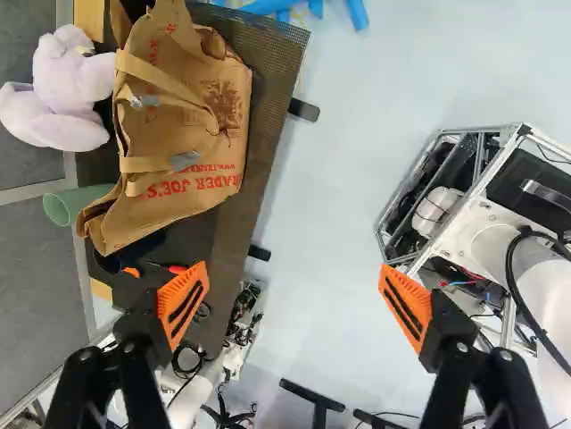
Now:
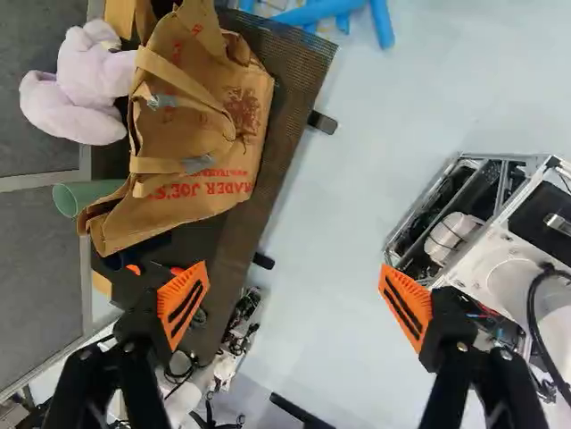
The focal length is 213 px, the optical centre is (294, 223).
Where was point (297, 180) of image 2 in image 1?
[285, 170]
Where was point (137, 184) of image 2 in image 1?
[129, 184]
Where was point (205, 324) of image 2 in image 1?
[209, 318]
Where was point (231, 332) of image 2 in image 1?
[235, 324]
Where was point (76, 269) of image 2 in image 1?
[74, 277]
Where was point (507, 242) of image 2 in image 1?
[486, 210]
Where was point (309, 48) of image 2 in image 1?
[282, 37]
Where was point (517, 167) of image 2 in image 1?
[492, 138]
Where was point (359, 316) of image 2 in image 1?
[357, 297]
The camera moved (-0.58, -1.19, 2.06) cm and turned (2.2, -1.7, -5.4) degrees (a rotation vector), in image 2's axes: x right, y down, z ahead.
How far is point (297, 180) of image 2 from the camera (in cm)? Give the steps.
In image 1: (285, 170)
Lens distortion: small
Corrected for the turn = (285, 170) rotated by (-2.2, 1.7, 5.4) degrees = (296, 178)
Disparity in y = 178 − 180 = -2 px, too small to triangulate
Depth ≈ 116.9 cm
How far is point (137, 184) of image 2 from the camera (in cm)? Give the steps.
In image 1: (129, 184)
Lens distortion: small
Corrected for the turn = (129, 184) rotated by (-2.2, 1.7, 5.4) degrees = (144, 179)
Disparity in x = 144 − 137 = 7 px, too small to triangulate
Depth ≈ 26.5 cm
